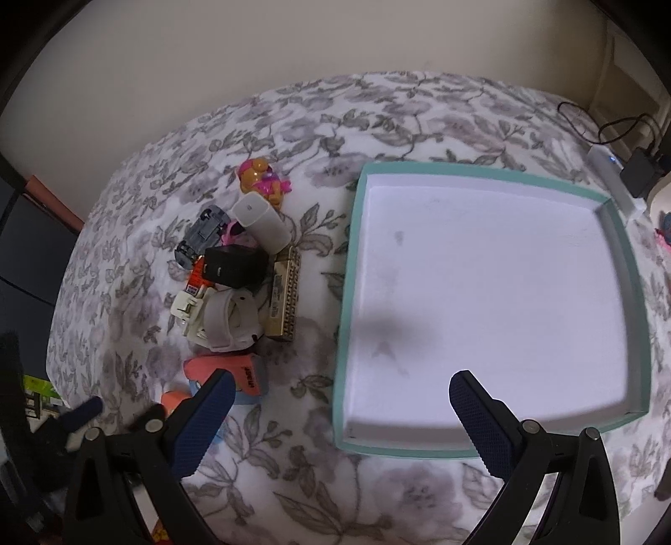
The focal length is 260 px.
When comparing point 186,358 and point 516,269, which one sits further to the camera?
point 186,358

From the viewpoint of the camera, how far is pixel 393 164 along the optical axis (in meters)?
0.212

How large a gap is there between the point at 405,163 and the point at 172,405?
12.21 inches

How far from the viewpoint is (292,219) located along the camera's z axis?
9.94 inches

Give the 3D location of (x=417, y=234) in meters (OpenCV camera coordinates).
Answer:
(0.067, -0.053, 0.214)

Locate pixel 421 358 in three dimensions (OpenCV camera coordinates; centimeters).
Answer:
(5.9, 4.6, 18.0)

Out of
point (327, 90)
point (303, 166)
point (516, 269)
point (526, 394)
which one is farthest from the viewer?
point (327, 90)

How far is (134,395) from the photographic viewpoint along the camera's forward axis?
224 mm

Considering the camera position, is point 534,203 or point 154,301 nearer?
point 534,203

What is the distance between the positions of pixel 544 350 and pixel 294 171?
31.4 cm

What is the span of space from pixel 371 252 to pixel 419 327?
0.248ft

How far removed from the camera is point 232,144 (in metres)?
0.340

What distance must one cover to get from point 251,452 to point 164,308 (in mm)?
192

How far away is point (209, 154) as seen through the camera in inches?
13.81

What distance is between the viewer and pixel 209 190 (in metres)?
0.307

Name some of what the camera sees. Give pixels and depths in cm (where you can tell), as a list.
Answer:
- tray [629,260]
- bed [377,112]: 29.2 cm
- clutter [238,273]: 18.8 cm

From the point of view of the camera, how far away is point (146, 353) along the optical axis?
239mm

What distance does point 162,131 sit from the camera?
480 mm
